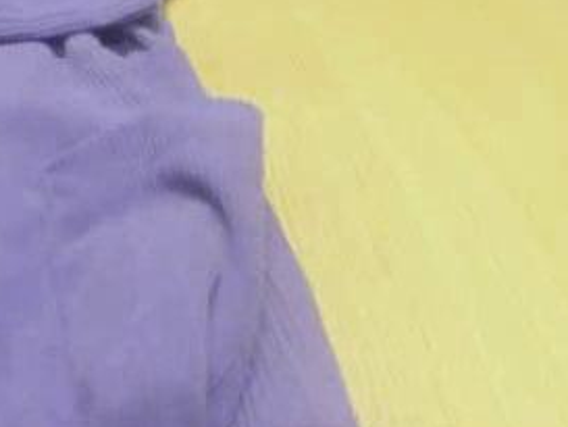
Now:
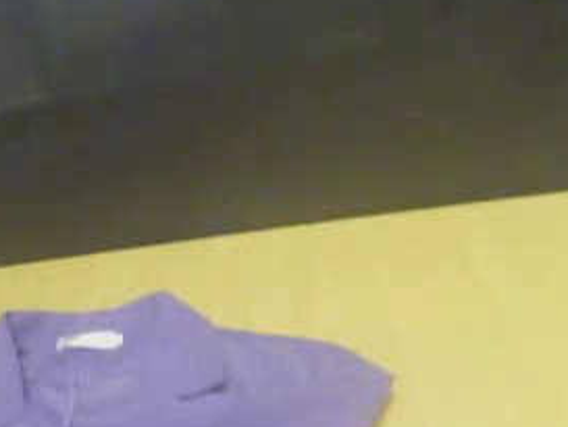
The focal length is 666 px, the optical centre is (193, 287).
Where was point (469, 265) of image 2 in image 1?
out of view
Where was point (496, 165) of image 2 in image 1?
out of view
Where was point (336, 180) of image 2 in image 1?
out of view
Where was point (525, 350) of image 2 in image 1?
out of view
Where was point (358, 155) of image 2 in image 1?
out of view
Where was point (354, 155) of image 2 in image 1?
out of view
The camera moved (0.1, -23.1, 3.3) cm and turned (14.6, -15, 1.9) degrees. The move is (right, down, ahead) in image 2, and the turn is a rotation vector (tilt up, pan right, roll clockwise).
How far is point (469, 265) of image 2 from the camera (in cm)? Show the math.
Match in image 1: out of view, so can't triangulate
Estimated depth ≈ 53.0 cm
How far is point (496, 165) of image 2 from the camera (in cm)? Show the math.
Match in image 1: out of view, so can't triangulate
Estimated depth ≈ 58.7 cm
